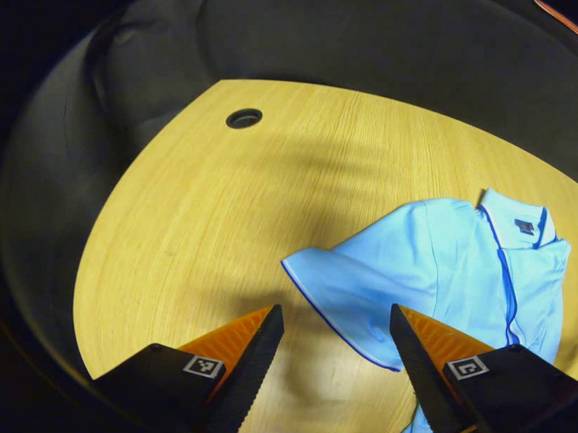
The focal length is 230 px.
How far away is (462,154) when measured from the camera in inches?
10.52

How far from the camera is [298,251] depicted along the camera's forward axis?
0.208 meters

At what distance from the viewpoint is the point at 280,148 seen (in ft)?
0.950

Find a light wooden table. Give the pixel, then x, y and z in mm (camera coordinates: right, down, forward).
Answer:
(224, 226), at (-71, 11, 240)

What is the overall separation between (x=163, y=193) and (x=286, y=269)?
0.663 feet

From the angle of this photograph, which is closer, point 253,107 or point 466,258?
point 466,258

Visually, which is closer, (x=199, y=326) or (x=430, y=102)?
(x=199, y=326)

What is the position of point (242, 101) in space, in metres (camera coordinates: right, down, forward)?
(-0.095, -0.230, 0.352)

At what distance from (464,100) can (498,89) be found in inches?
2.76

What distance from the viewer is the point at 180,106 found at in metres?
0.399

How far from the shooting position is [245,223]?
9.44 inches

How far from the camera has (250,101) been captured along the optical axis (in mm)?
349

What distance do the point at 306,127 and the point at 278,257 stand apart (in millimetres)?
214

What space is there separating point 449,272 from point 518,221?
0.156m

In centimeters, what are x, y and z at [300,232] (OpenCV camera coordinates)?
(1.1, 1.8, 23.0)

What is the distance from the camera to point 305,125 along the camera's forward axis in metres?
0.311

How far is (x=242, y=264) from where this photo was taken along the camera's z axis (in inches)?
8.58
